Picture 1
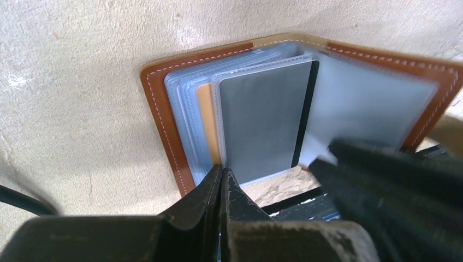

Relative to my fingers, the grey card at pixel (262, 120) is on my right.
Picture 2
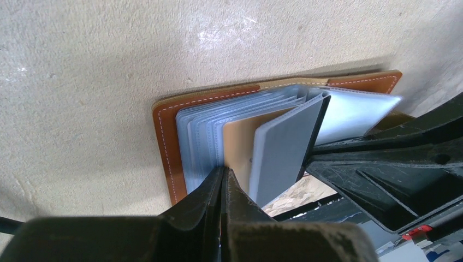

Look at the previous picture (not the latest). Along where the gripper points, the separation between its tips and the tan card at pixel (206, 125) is 6 mm.
